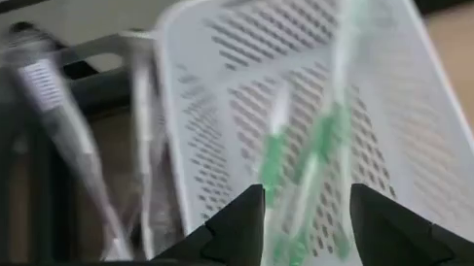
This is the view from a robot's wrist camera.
Q1. side-to-side offset of the white basket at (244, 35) from fingertips
Tell me briefly.
A1. Close to 33 millimetres left.

Q2. hmm, the toothbrush at (27, 54)... left of my hand or right? Tell me briefly.
A2. Confirmed: left.

Q3. Along the approach direction, how far is the white basket past the fingertips? Tell me briefly.
A3. About 145 millimetres along the axis.

Q4. From the tips of the fingers, how far forward along the approach axis is the toothbrush at (27, 54)? Tell me briefly.
A4. 102 millimetres or so.

